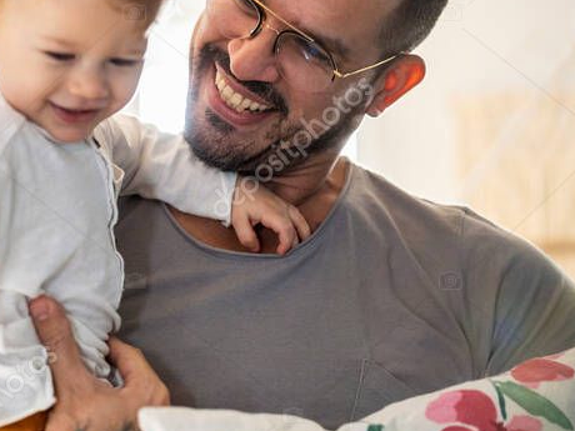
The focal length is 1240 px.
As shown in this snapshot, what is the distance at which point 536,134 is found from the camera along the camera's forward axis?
8.05 ft

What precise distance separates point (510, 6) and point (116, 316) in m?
1.94

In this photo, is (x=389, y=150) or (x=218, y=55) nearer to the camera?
(x=218, y=55)

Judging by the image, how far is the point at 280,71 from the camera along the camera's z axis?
3.21 ft

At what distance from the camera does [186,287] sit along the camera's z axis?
0.93m

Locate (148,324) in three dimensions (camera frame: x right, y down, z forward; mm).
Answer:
(-103, 80, 911)

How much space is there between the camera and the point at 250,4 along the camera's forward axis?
965mm

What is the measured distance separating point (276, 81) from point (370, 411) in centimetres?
27

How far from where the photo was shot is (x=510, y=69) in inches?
100.0

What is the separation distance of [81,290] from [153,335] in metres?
0.12

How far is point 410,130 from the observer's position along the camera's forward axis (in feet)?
7.72

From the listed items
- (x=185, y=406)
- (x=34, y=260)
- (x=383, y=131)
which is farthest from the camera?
(x=383, y=131)

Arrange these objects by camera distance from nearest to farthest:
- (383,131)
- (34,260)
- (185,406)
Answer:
(34,260), (185,406), (383,131)

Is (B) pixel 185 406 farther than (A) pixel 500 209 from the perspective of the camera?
No

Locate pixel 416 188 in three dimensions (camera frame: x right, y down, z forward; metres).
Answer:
(0.24, -0.05, 2.29)

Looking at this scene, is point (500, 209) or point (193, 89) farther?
point (500, 209)

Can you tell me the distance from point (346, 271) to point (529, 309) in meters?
0.16

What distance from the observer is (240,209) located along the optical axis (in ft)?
3.14

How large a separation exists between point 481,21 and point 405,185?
552 mm

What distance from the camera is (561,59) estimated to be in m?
2.58

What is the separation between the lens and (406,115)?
2340 millimetres

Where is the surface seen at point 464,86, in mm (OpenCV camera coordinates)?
(350, -255, 2484)

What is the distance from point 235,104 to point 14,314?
284 mm
